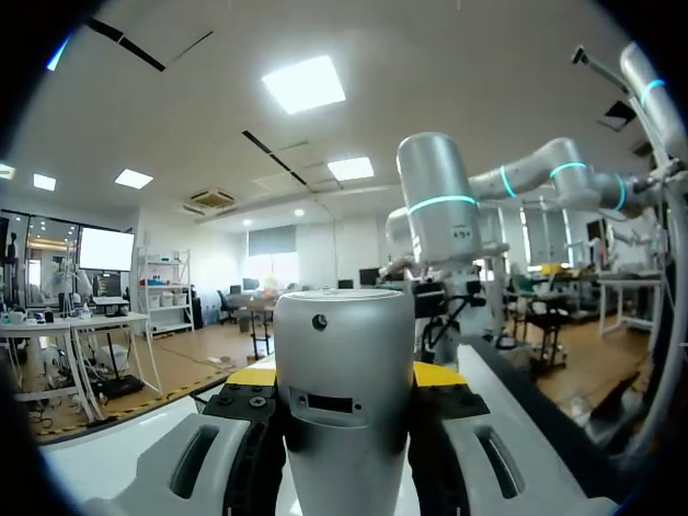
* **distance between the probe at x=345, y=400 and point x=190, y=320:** 17.5 ft.
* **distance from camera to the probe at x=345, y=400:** 0.2 ft.
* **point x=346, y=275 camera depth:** 16.1 ft.
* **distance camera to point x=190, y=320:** 13.3 ft.
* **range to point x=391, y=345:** 0.2 ft.
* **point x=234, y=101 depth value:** 5.4 ft.
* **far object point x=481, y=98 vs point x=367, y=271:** Point x=367, y=271.
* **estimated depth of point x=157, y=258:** 11.4 ft.
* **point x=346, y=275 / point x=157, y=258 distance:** 13.2 ft.
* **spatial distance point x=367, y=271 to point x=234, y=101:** 12.7 ft.
